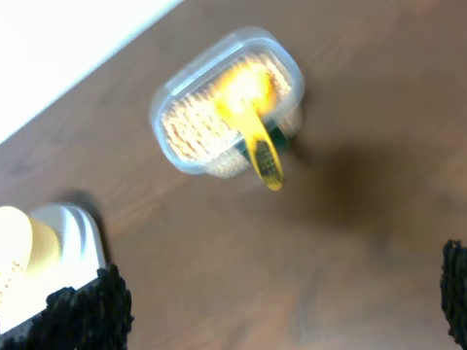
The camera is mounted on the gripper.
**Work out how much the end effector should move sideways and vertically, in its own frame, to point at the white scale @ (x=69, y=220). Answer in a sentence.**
The in-plane displacement from the gripper axis to the white scale @ (x=69, y=220) amounts to 10.0 inches left and 5.6 inches down.

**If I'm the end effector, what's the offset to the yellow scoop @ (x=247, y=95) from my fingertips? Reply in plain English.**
1.1 inches left, 0.3 inches up and 10.5 inches forward in the hand's frame.

